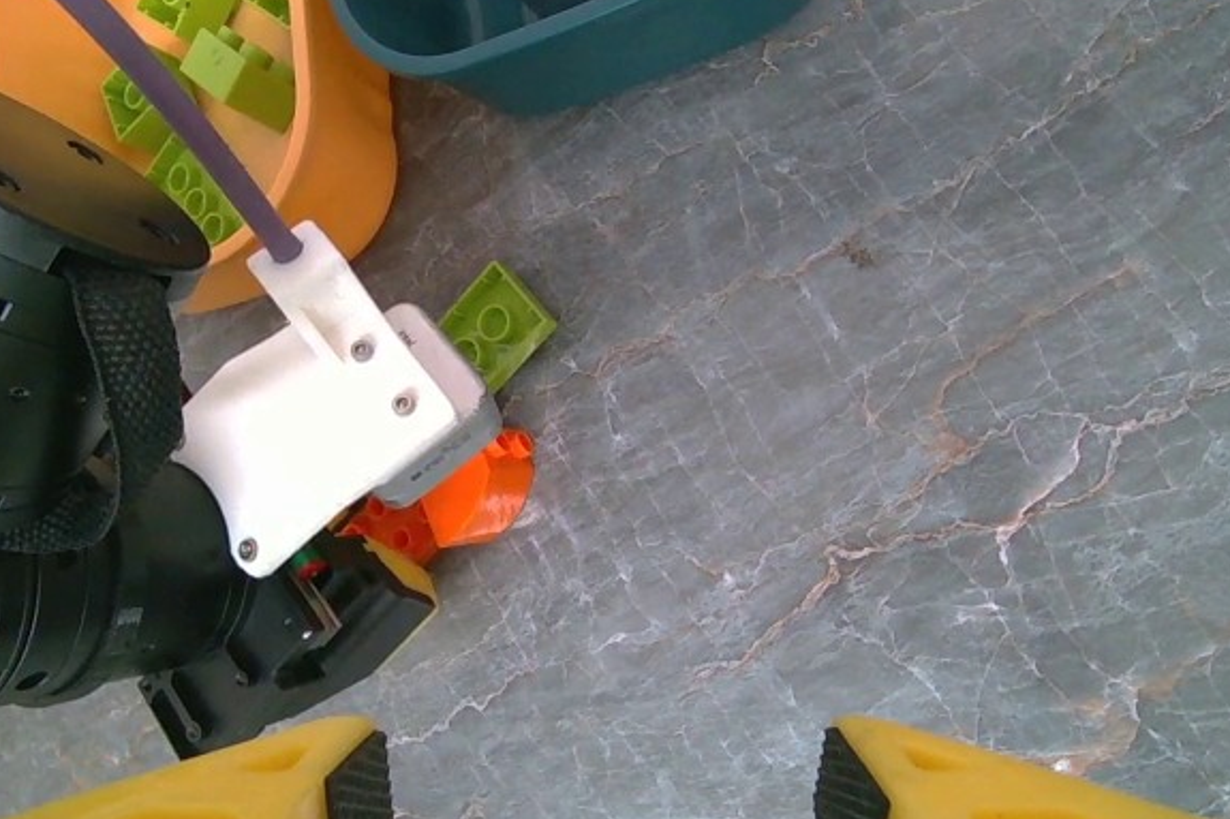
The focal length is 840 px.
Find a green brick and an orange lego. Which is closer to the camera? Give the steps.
Green brick: pixel (221, 63), depth ≈ 32.1 cm
Orange lego: pixel (473, 505), depth ≈ 27.1 cm
Depths: 27.1 < 32.1
Answer: orange lego
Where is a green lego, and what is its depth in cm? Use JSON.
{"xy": [497, 323], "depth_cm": 29.5}
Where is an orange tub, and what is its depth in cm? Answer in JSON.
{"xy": [326, 170], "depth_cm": 27.5}
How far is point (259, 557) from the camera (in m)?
0.211
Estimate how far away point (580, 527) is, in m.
0.289
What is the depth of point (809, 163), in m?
0.262
